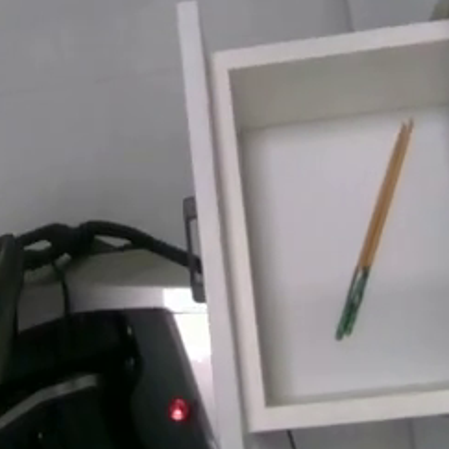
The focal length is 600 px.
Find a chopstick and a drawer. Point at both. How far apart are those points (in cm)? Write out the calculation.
Chopstick: pixel (379, 218), depth ≈ 63.9 cm
Drawer: pixel (300, 104), depth ≈ 58.5 cm
Difference across the image ≈ 14.1 cm
Depth difference = 63.9 - 58.5 = 5.4 cm
Distance = sqrt(difference across the image^2 + depth difference^2) = sqrt(14.1^2 + 5.4^2) = 15.1 cm
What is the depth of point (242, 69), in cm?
53.0
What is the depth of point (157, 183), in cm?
108.3
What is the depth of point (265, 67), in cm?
52.7
